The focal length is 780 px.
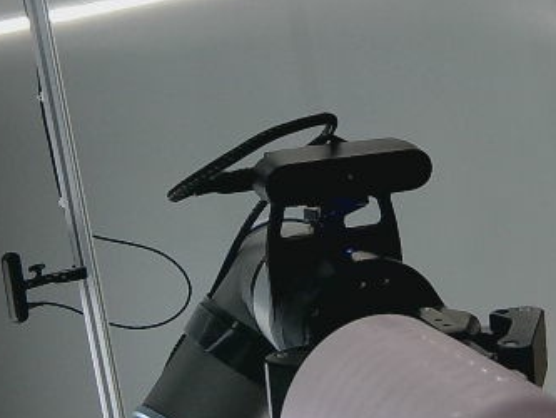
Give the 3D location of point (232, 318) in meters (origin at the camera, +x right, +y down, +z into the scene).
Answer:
(-0.028, 0.069, 0.498)

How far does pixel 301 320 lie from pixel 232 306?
0.317 ft

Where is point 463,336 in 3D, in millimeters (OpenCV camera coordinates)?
(79, 55, 332)

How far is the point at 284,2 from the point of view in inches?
101.17

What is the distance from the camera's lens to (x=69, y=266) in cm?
146.7

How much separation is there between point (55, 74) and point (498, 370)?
4.305ft

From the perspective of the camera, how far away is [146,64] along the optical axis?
2.65 m

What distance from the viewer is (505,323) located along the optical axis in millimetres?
350

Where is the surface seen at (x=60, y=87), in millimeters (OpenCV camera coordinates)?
(-391, -220, 1423)

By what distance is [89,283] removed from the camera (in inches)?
57.29

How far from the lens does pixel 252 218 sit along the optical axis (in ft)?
1.73

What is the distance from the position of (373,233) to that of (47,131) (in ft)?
3.65

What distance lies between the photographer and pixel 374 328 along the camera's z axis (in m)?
0.29

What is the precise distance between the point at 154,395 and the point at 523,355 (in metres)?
0.27

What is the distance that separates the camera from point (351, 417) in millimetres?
250

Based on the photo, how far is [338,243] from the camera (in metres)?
0.42
